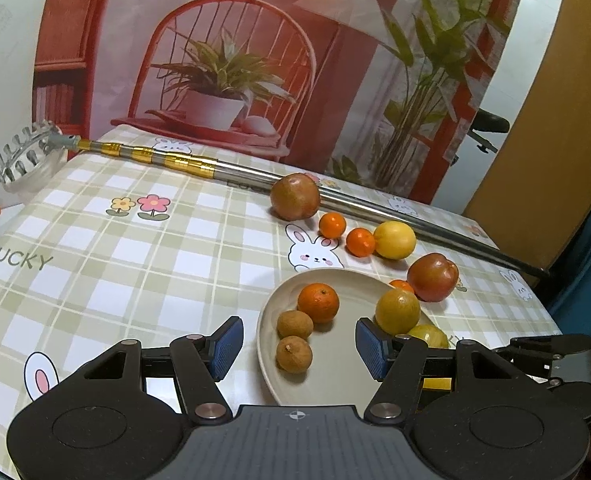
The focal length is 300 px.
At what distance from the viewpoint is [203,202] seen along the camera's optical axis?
372 millimetres

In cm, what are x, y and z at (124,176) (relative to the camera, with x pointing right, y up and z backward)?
(-23.7, 9.1, -36.0)

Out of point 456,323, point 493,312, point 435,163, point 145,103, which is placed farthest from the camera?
point 435,163

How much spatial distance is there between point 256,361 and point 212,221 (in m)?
0.187

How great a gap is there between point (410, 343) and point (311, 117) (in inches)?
27.64

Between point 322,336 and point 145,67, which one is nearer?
point 322,336

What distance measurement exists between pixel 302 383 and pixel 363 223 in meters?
0.309

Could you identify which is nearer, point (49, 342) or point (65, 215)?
point (49, 342)

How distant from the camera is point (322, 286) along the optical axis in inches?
10.47

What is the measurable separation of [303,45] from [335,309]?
607mm

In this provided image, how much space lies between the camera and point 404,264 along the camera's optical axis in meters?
0.413

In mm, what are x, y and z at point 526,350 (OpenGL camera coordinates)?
(192, -89, -180)

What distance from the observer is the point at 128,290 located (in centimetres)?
23.0

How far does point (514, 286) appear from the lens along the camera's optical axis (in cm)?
49.3

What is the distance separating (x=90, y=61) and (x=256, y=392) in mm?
762

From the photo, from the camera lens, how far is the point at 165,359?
8.7 centimetres

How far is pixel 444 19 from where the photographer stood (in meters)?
0.551

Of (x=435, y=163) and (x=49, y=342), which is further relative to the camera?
(x=435, y=163)

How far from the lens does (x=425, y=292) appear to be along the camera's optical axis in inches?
13.41

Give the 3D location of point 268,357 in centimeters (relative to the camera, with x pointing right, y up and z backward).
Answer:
(-2.0, -8.6, -20.6)

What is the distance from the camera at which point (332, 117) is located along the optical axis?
2.342 ft

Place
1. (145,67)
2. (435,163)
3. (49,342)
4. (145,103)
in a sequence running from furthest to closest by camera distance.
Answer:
(435,163) > (145,103) > (145,67) > (49,342)

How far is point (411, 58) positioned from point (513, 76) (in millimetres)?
874
